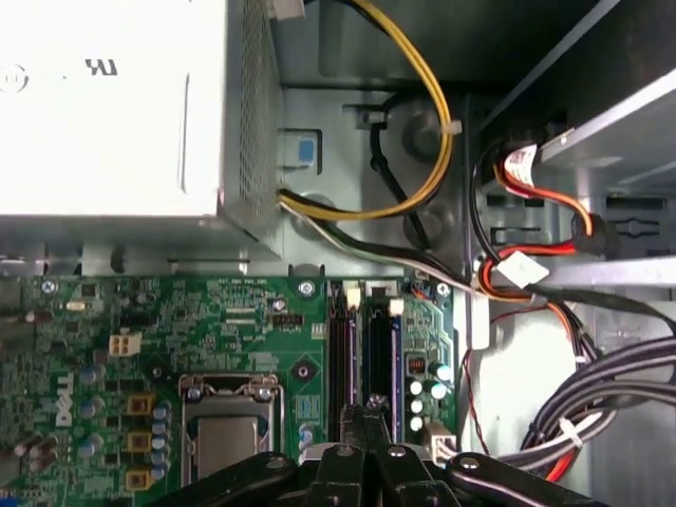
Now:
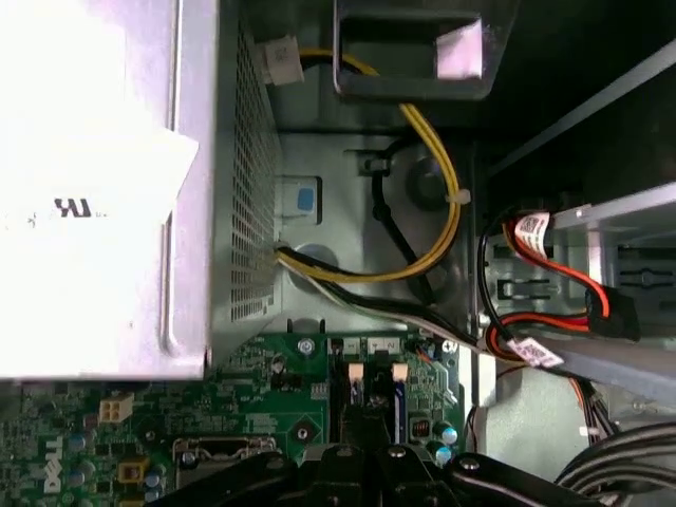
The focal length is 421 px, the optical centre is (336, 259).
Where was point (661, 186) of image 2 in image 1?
[635, 93]
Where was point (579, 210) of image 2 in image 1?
[564, 137]
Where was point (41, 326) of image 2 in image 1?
[73, 169]
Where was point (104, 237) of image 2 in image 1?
[129, 92]
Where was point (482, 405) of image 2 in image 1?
[476, 348]
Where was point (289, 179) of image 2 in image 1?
[291, 132]
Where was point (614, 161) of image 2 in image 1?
[594, 82]
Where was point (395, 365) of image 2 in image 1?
[392, 301]
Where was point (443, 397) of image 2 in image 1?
[438, 338]
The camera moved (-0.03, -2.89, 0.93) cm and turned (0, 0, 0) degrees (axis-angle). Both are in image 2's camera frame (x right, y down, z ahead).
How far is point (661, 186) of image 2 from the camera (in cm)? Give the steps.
Same point in image 1: (635, 93)
Lens distortion: small
Corrected for the turn = (635, 93) rotated by (0, 0, 0) degrees = (635, 93)
Parallax in y = 93 − 186 = -93 px
Pixels from centre = 93 − 259 = -166 px
Depth = (focal length × move down − pixels from centre × move ahead) ÷ parallax = (421 × (-2.89) − (-166) × 0.93) ÷ (-93) = (-1216.69 − (-154.38)) ÷ (-93) = -1062.31 ÷ (-93) = 11.4 cm
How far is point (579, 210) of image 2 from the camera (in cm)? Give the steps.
Same point in image 1: (564, 137)
Lens distortion: small
Corrected for the turn = (564, 137) rotated by (0, 0, 0) degrees = (564, 137)
Parallax in y = 137 − 210 = -73 px
Pixels from centre = 137 − 259 = -122 px
Depth = (focal length × move down − pixels from centre × move ahead) ÷ parallax = (421 × (-2.89) − (-122) × 0.93) ÷ (-73) = (-1216.69 − (-113.46)) ÷ (-73) = -1103.23 ÷ (-73) = 15.1 cm
